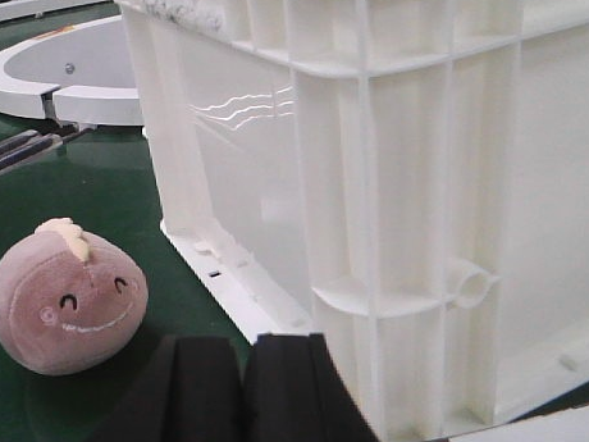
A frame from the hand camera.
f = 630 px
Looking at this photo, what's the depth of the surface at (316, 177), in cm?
Approximately 23.5 cm.
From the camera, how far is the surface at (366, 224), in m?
Approximately 0.230 m.
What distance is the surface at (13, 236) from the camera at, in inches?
Approximately 20.1 in.
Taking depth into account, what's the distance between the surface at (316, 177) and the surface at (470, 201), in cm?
Approximately 5.8 cm.
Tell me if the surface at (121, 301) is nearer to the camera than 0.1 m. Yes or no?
No.
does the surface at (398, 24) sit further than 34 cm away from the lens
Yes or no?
No.
